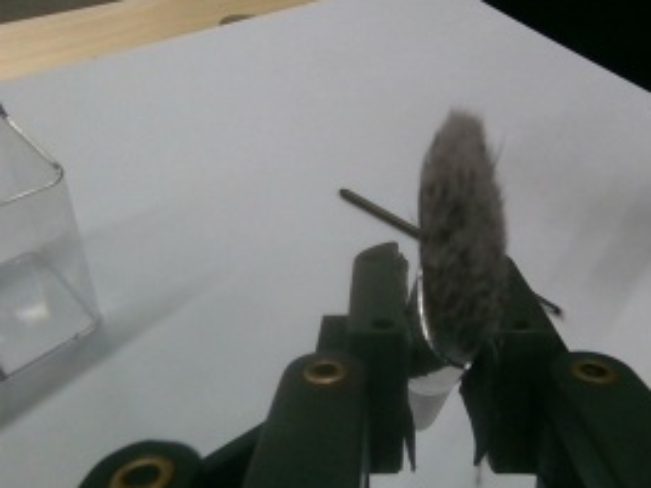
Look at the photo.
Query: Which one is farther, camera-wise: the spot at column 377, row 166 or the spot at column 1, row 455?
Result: the spot at column 377, row 166
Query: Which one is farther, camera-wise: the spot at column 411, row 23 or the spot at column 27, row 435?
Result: the spot at column 411, row 23
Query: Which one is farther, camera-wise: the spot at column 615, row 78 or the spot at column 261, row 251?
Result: the spot at column 615, row 78
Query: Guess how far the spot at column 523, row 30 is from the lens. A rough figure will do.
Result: Roughly 542 millimetres.
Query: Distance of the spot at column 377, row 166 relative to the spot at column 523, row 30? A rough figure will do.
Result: Just about 311 millimetres.
